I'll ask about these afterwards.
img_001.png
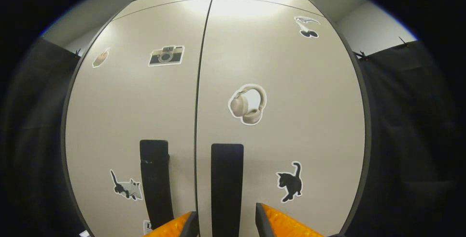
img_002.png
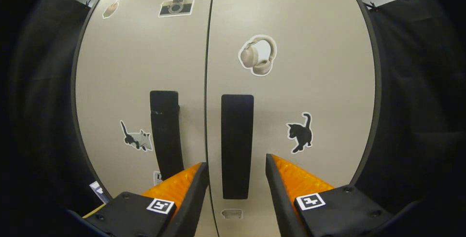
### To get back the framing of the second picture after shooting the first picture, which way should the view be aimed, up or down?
down

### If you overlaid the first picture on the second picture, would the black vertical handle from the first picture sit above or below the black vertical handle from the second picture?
below

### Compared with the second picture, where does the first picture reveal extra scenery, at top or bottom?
top

